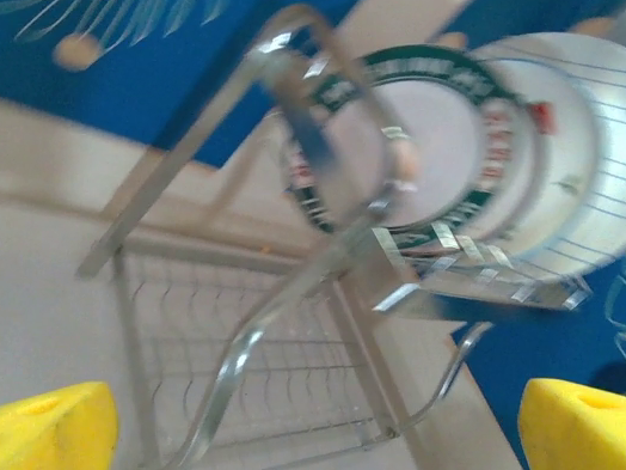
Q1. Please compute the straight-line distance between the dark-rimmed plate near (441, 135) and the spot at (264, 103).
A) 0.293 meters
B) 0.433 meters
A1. A

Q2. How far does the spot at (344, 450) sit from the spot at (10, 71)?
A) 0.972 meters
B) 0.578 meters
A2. B

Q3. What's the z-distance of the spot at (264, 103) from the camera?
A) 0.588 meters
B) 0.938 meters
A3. A

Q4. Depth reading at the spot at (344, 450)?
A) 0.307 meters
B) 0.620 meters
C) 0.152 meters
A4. B

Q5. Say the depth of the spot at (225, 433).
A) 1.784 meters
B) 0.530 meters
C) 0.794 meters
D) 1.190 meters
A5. B

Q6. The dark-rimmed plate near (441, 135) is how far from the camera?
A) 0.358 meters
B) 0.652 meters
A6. A

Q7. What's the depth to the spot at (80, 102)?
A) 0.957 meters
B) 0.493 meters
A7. B

